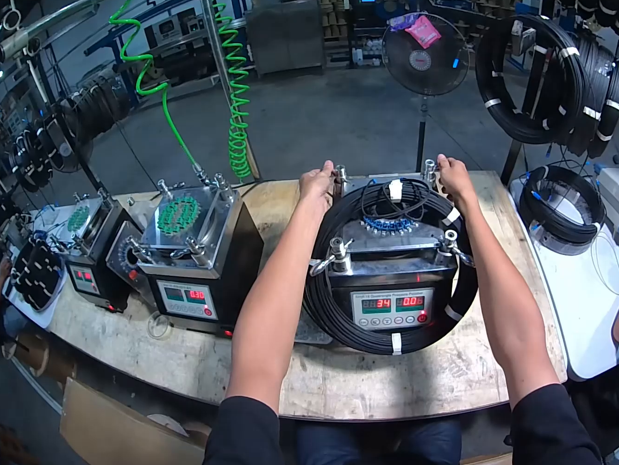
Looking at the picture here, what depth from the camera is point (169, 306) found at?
614 millimetres

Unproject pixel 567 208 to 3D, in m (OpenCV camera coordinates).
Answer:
(0.891, -0.062, 0.684)

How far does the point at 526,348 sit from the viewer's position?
25.0 cm

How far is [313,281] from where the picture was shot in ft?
1.543

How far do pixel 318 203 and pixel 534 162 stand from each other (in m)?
2.332

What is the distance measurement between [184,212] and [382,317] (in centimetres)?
45.5

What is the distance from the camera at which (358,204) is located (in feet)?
1.436

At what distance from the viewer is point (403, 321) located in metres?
0.499

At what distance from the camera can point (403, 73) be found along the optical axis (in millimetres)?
1259

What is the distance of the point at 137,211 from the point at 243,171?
414 mm

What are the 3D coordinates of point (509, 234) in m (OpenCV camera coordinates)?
(0.569, 0.018, 0.673)

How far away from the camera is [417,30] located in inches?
35.19

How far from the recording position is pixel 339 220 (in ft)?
1.468

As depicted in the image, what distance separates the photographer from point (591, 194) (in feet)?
1.942

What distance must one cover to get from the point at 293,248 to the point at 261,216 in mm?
528

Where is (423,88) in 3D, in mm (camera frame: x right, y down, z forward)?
(575, -749, 1257)
